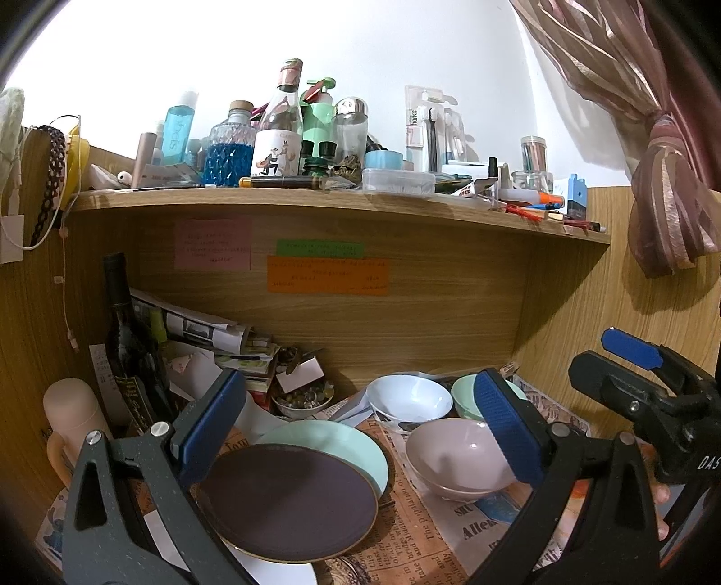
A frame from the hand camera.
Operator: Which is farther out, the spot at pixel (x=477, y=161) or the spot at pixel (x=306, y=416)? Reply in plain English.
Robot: the spot at pixel (x=477, y=161)
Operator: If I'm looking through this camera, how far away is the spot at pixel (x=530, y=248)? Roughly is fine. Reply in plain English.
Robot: It's 51 centimetres away.
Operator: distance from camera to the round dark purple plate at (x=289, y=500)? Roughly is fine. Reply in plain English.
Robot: Around 24 centimetres.
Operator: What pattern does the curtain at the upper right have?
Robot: It has stripes in pinkish and brownish shades.
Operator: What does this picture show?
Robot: A gripper with blue pads reaches toward plates and bowls on a newspaper-covered surface, below a wooden shelf crowded with bottles and small items.
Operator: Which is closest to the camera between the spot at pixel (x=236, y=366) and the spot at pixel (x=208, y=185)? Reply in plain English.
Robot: The spot at pixel (x=208, y=185), I think.
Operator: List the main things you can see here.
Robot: Plates, bowls, bottles, newspapers, sticky notes, a shelf, a curtain and a gripper.
